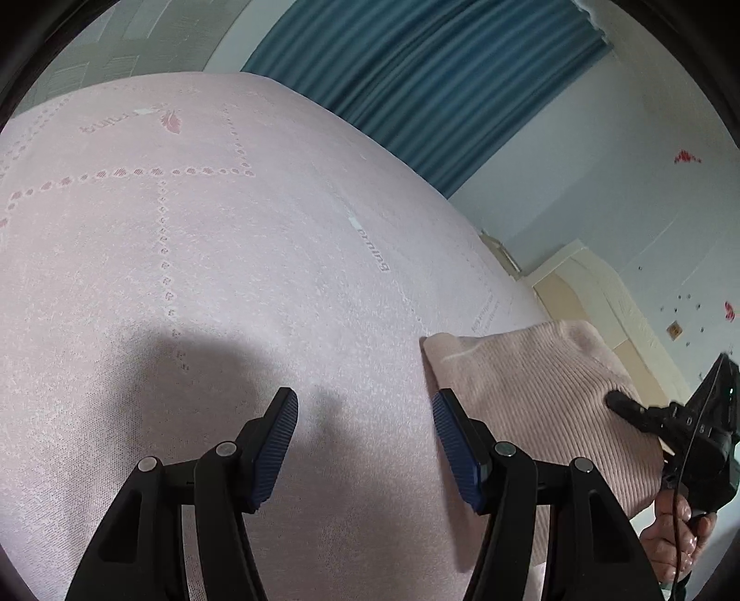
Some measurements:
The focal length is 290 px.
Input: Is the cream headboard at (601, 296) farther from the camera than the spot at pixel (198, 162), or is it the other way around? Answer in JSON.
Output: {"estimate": "cream headboard at (601, 296)"}
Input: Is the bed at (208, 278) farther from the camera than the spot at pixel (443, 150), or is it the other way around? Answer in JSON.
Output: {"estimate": "spot at pixel (443, 150)"}
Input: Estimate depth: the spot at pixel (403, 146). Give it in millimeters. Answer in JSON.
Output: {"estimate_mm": 1723}
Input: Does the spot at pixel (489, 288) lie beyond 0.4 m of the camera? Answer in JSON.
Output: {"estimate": true}
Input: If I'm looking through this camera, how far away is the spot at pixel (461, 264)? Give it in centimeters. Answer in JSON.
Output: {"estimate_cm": 75.9}
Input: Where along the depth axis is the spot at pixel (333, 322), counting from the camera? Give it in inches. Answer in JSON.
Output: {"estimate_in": 10.6}
